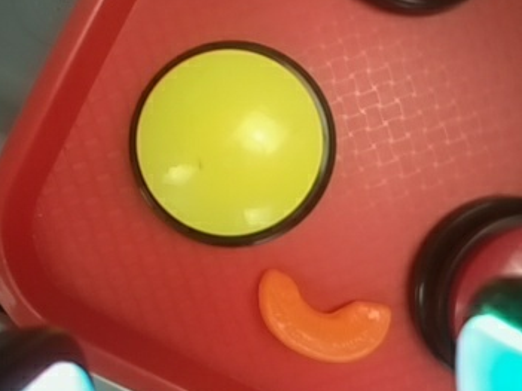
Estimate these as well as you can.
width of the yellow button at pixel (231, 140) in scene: 0.08 meters.
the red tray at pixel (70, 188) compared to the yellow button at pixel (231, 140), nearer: The yellow button.
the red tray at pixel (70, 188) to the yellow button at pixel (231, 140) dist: 0.08 meters.
